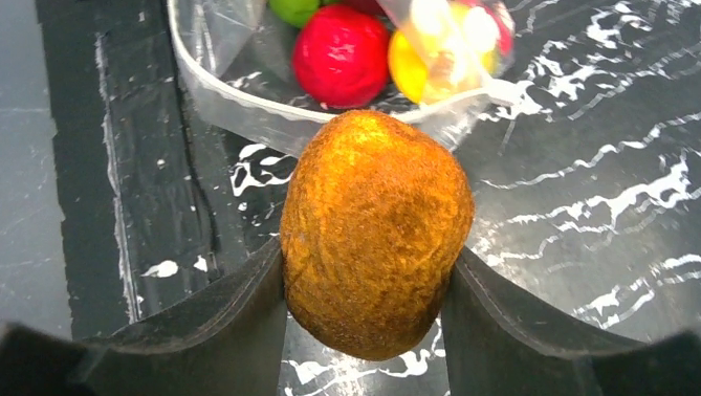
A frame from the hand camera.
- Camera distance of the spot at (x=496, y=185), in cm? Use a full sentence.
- The distance from the camera to the spot at (x=496, y=185) is 33.5 centimetres.
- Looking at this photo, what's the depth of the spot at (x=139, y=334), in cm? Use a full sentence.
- The depth of the spot at (x=139, y=334) is 7.3 centimetres.
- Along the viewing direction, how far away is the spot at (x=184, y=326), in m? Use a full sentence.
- The depth of the spot at (x=184, y=326) is 0.078 metres.
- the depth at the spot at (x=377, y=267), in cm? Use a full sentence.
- The camera is separated from the spot at (x=377, y=267) by 10.9 centimetres.
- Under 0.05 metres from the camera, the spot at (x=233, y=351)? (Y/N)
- N
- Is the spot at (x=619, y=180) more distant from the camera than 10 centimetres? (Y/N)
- Y
